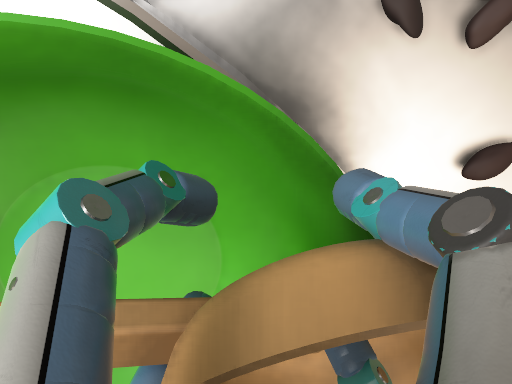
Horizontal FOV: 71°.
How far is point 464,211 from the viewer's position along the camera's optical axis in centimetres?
6.3

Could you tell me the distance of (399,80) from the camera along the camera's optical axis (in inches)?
7.45

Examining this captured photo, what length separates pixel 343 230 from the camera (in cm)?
14.9

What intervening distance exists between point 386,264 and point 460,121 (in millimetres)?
154

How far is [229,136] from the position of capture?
164 millimetres

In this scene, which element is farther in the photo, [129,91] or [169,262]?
[169,262]

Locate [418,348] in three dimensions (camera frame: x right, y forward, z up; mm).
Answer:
(66, 148, -64)

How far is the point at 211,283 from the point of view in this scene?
22.7cm

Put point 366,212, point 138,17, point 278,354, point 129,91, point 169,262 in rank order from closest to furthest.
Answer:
point 278,354
point 366,212
point 138,17
point 129,91
point 169,262

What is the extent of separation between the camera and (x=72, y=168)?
18.5 cm

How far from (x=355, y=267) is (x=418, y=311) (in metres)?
0.01

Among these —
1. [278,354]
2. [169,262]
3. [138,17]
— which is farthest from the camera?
[169,262]

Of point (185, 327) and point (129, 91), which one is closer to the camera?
point (185, 327)

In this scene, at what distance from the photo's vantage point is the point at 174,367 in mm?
87

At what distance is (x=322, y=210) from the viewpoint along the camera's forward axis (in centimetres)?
15.5

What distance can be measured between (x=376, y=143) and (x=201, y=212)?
0.13 meters

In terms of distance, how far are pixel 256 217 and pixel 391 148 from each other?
3.38 inches

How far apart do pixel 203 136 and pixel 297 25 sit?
0.07 meters

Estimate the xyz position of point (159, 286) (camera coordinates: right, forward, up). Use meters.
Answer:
(-0.059, 0.222, -0.058)

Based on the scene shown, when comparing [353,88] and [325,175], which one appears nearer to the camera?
[325,175]

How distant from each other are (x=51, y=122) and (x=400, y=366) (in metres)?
0.18

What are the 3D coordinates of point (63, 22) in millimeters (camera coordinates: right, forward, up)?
(-49, 92, 43)

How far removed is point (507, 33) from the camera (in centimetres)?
17.8
